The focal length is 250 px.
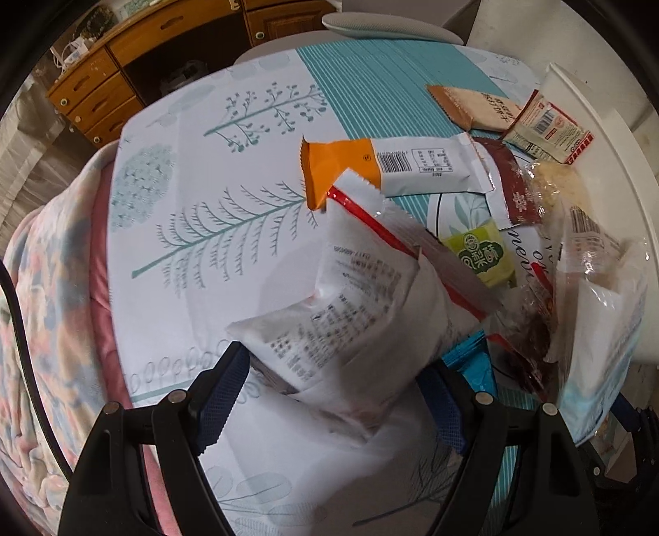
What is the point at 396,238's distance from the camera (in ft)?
0.325

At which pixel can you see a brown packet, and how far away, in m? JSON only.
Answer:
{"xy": [474, 107], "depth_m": 0.162}

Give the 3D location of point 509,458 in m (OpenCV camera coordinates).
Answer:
(0.135, 0.132, 0.115)

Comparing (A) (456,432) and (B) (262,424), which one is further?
(B) (262,424)

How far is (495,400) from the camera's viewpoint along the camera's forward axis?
6.7cm

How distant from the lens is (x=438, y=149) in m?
0.141

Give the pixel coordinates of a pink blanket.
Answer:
(45, 297)

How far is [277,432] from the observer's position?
4.96 inches

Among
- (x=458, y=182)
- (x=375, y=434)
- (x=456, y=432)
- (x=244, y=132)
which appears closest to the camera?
(x=456, y=432)

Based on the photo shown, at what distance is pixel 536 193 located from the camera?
14.1 centimetres

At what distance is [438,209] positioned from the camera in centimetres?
15.3

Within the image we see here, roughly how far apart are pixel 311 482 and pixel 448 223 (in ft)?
0.611

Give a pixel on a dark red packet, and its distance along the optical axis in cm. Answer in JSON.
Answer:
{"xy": [515, 182], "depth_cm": 14.4}

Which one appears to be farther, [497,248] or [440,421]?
[497,248]

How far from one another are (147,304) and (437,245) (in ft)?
0.584

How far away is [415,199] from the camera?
0.155 m

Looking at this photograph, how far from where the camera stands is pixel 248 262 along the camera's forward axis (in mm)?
147

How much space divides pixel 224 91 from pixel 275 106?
0.069m

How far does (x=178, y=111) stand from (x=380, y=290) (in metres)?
0.259

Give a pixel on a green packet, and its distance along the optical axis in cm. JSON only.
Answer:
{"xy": [484, 256], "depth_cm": 13.0}

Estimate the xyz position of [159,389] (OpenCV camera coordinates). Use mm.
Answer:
(-112, 73, 130)
